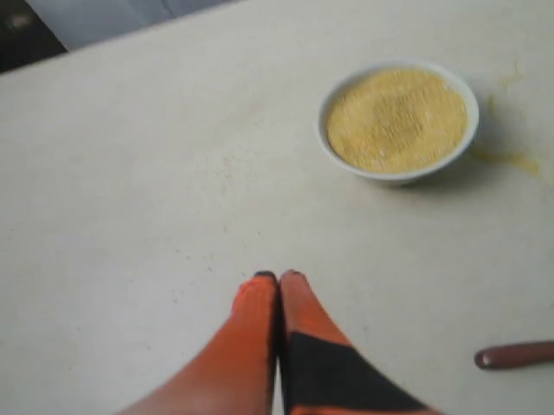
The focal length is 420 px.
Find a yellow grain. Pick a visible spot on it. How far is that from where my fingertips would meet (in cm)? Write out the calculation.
Where the fingertips would meet: pixel (281, 301), depth ≈ 12.0 cm
Yellow grain: pixel (401, 120), depth ≈ 35.2 cm
Forward = object depth − fingertip depth = 35.2 − 12.0 = 23.2 cm
Right of the fingertips ≈ 10.1 cm
Down from the fingertips ≈ -8.7 cm
Straight-line distance = √(forward² + right² + down²) = √(23.2² + 10.1² + (-8.7)²) = 26.8 cm
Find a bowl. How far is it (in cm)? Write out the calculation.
Location: (393, 179)
Edge pixels: (324, 151), (471, 91)
Apparent size = √((471 − 324)² + (151 − 91)²) = 159 px
Physical size ≈ 12.2 cm
Distance = focal length × physical size ÷ apparent size = 420 × 12.2 ÷ 159 = 32.2 cm
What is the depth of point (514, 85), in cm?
39.0
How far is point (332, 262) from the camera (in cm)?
35.0
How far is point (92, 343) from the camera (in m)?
0.370
